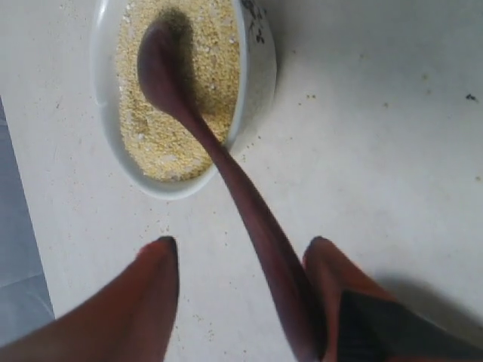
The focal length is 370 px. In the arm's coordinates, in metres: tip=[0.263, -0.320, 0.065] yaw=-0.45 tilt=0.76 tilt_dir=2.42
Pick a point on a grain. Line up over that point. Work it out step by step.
Grain: at (152, 136)
Going straight down, the gripper lands at: (352, 212)
Offset right in the image ≈ -0.092 m
Offset up in the image ≈ 0.032 m
Image right, in the arm's axes = (cos(yaw), sin(yaw)) = (cos(-0.45), sin(-0.45)) = (0.900, -0.435)
Image up, in the arm's axes = (-sin(yaw), cos(yaw)) = (0.435, 0.900)
Move = offset right · image right + offset up · image up = -0.092 · (0.900, -0.435) + 0.032 · (0.435, 0.900) = (-0.069, 0.069) m
Target = tip + move = (0.263, -0.320) + (-0.069, 0.069) = (0.194, -0.251) m
Length of the move = √((-0.069)² + 0.069²) = 0.098 m
Lined up before the move (within 0.02 m)? 0.098 ≥ 0.02, so no
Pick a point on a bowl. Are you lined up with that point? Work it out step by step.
Bowl: at (253, 75)
Going straight down, the gripper lands at: (352, 212)
Offset right in the image ≈ -0.022 m
Offset up in the image ≈ 0.061 m
Image right, in the arm's axes = (cos(yaw), sin(yaw)) = (cos(-0.45), sin(-0.45)) = (0.900, -0.435)
Image up, in the arm's axes = (-sin(yaw), cos(yaw)) = (0.435, 0.900)
Move = offset right · image right + offset up · image up = -0.022 · (0.900, -0.435) + 0.061 · (0.435, 0.900) = (0.007, 0.064) m
Target = tip + move = (0.263, -0.320) + (0.007, 0.064) = (0.270, -0.256) m
Length of the move = √(0.007² + 0.064²) = 0.064 m
Lined up (within 0.02 m)? 0.064 ≥ 0.02, so no
